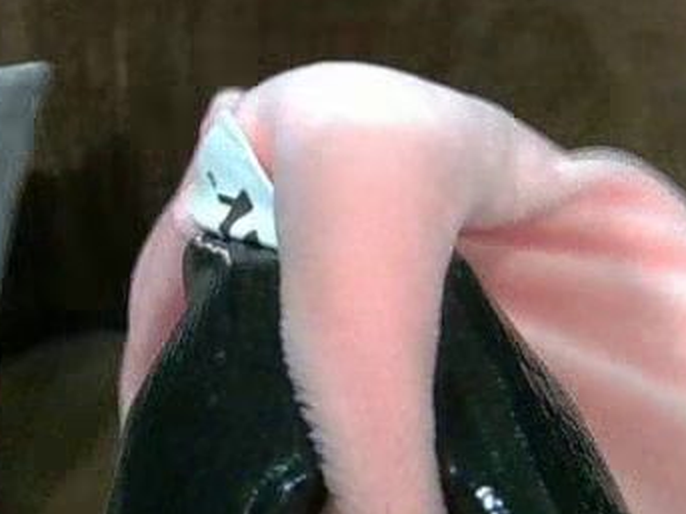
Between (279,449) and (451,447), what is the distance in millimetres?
12

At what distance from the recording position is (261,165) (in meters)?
0.076

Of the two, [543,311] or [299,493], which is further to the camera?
[543,311]

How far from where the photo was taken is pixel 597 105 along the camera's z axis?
0.437 meters

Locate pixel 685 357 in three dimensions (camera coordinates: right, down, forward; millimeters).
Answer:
(47, 14, 121)

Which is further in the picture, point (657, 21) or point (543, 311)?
point (657, 21)

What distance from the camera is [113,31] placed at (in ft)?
2.145

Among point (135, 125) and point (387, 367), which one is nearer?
point (387, 367)

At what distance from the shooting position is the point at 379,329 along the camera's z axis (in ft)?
0.205

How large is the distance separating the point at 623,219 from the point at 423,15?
43.3 cm

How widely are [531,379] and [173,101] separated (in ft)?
2.006

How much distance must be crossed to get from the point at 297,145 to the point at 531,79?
429 mm

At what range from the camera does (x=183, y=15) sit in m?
0.629

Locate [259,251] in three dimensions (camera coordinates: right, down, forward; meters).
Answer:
(-0.007, -0.001, 0.070)

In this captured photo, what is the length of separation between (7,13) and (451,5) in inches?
16.05

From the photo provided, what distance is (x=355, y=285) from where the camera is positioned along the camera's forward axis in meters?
0.063

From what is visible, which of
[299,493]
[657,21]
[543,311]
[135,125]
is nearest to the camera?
[299,493]

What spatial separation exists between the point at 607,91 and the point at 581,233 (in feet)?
1.131

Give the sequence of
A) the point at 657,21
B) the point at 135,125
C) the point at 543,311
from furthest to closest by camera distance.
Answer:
the point at 135,125
the point at 657,21
the point at 543,311

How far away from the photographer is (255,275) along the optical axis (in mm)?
68

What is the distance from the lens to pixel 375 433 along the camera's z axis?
60mm

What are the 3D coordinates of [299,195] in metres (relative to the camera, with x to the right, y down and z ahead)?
(-0.004, -0.005, 0.067)

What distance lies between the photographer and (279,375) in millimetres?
62
